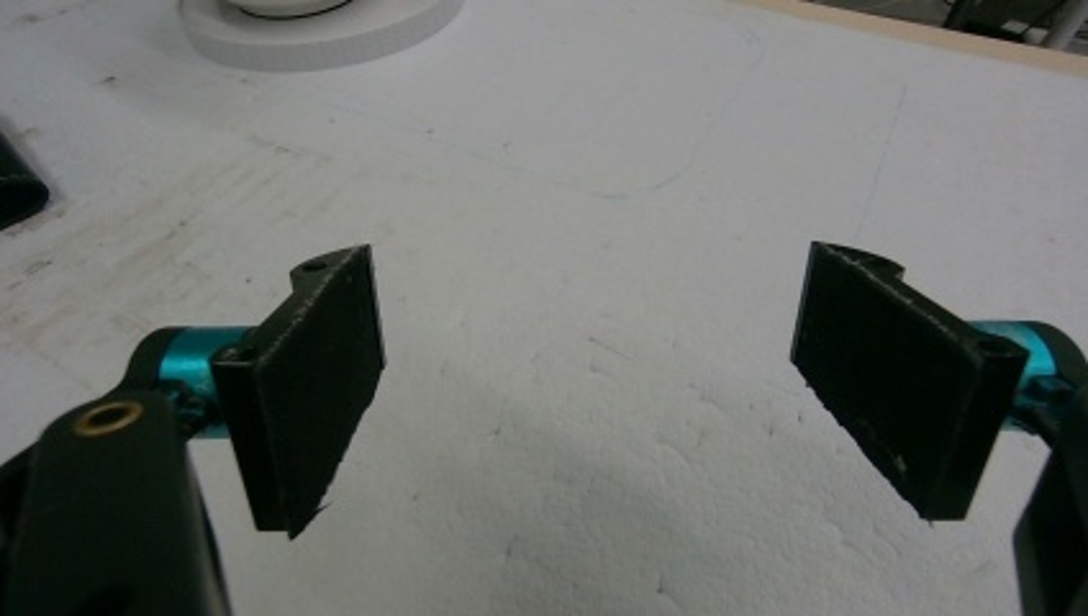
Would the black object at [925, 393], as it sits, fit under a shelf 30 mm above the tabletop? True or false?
False

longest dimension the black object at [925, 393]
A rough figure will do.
45 mm

